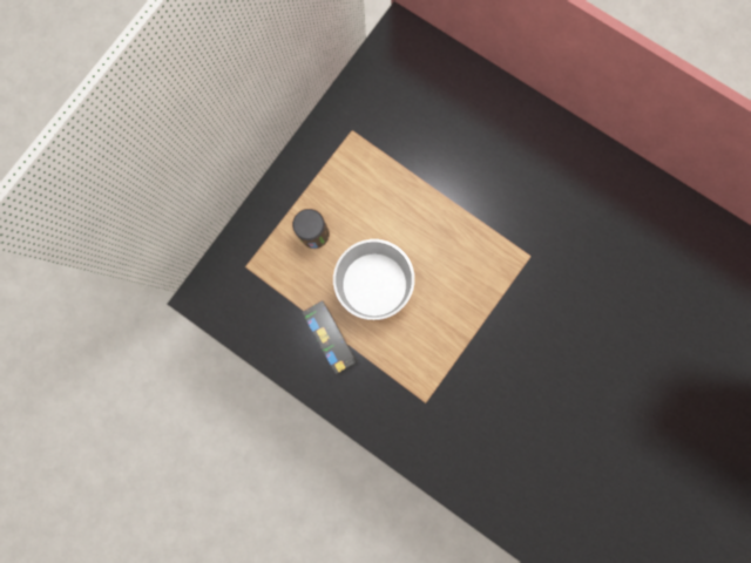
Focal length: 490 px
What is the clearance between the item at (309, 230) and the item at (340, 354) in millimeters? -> approx. 133 mm
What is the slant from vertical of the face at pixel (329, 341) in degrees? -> approx. 90 deg
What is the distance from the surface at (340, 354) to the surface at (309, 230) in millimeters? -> approx. 295 mm
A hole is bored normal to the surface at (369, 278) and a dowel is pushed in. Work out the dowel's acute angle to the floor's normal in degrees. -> approx. 0 deg
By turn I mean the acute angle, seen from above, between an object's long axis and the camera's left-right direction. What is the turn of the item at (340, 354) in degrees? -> approx. 61 deg
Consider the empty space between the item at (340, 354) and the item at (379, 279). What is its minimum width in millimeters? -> approx. 43 mm
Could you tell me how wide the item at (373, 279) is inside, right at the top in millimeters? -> approx. 174 mm
